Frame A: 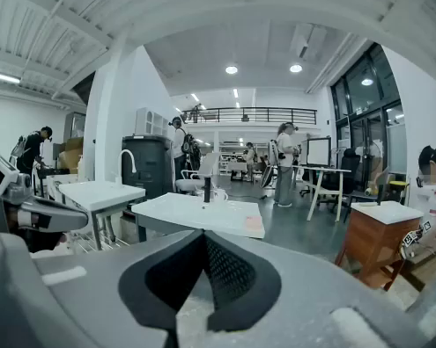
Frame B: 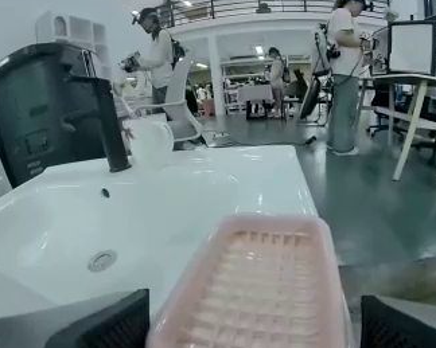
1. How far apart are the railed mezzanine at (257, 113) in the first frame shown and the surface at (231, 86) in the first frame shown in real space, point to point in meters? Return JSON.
{"result_m": 1.76}
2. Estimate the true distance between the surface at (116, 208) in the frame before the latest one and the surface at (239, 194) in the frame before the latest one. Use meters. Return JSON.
{"result_m": 2.56}
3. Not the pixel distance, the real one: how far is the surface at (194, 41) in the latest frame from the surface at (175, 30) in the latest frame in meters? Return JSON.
{"result_m": 0.63}
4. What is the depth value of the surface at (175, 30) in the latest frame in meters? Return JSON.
{"result_m": 5.03}
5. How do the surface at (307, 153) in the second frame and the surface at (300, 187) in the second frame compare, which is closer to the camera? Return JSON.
{"result": "surface at (300, 187) in the second frame"}
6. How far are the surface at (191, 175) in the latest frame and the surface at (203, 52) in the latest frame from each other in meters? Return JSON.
{"result_m": 5.82}
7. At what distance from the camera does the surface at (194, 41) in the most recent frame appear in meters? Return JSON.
{"result_m": 5.05}
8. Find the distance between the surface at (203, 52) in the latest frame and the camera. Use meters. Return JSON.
{"result_m": 5.15}
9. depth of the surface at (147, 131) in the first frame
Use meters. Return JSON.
{"result_m": 2.51}
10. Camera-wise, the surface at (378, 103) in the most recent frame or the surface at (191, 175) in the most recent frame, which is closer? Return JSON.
{"result": "surface at (191, 175) in the most recent frame"}
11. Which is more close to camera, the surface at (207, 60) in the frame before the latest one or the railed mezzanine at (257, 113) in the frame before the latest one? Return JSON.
{"result": "surface at (207, 60) in the frame before the latest one"}
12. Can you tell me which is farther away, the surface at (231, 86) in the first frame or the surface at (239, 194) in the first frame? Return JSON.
{"result": "surface at (231, 86) in the first frame"}
